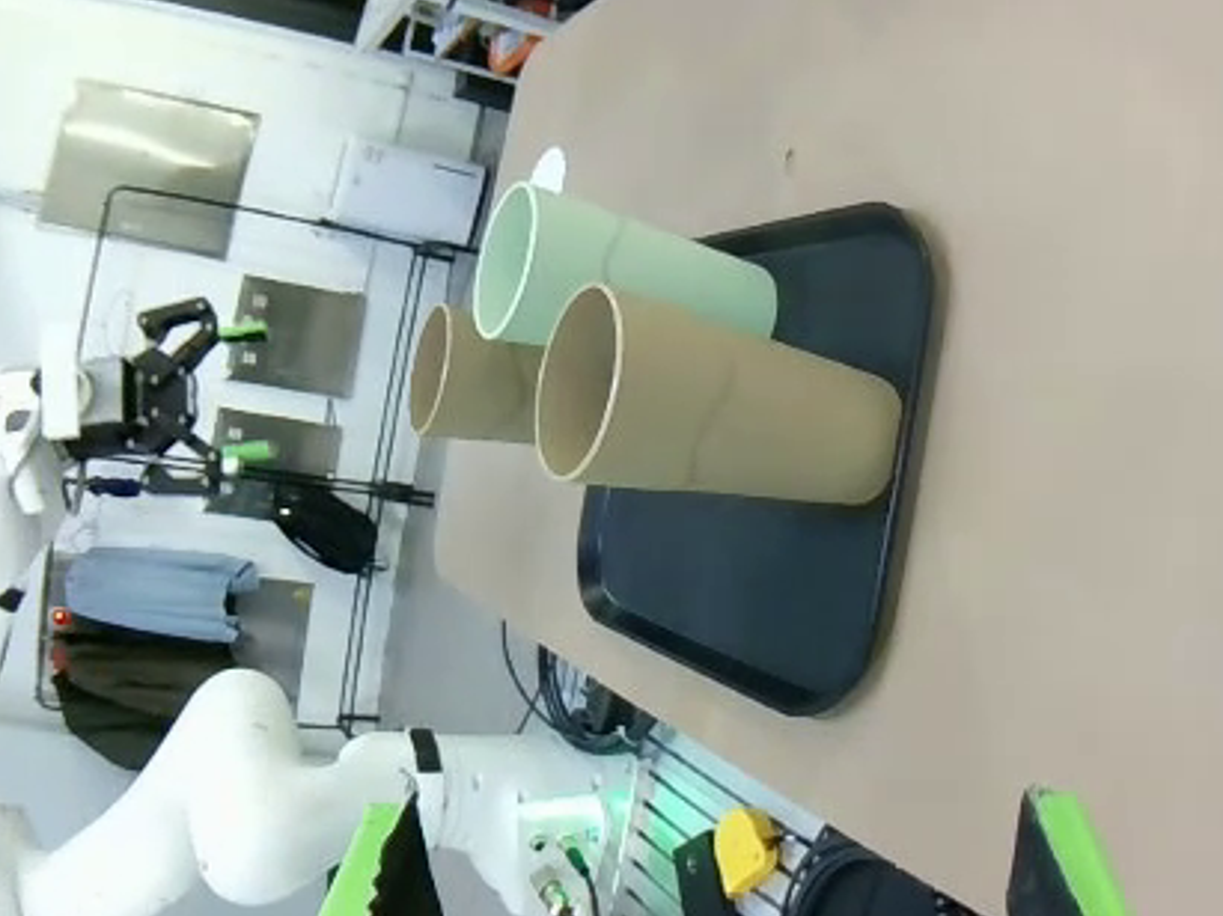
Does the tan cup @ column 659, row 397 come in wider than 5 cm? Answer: Yes
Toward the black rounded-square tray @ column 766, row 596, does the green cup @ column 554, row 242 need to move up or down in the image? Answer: Down
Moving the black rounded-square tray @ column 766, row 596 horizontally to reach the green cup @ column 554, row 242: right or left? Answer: Left
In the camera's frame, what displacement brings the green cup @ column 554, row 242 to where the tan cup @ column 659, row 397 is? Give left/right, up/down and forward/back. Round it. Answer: 6 cm to the right, 9 cm down and 10 cm back
